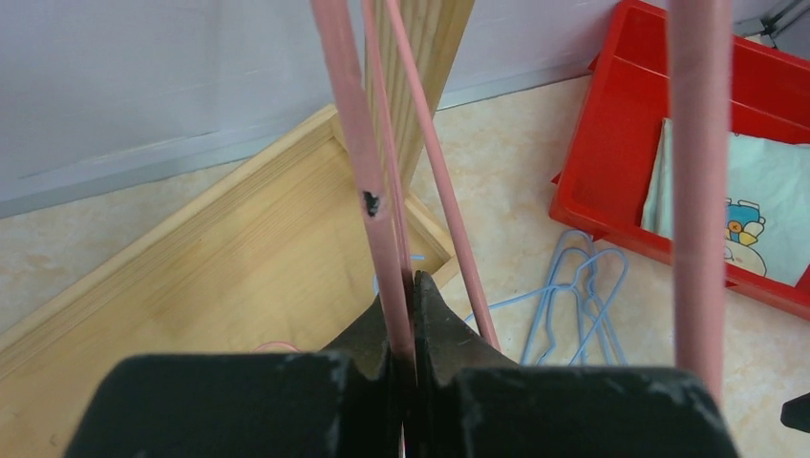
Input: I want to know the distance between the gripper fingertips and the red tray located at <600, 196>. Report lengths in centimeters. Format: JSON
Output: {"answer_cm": 42.8}
